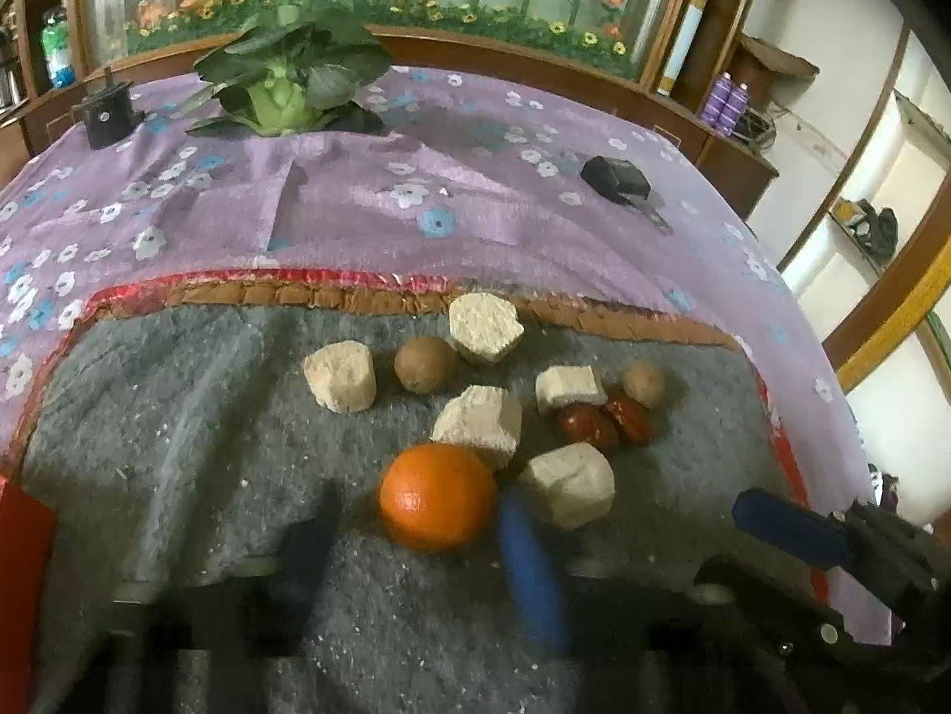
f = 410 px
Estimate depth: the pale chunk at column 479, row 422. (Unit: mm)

~125 mm

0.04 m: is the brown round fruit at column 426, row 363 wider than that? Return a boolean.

false

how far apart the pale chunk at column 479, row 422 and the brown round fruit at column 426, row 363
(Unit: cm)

~3.0 cm

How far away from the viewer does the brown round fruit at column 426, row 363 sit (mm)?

~142 mm

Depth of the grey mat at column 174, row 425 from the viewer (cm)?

~13.1 cm

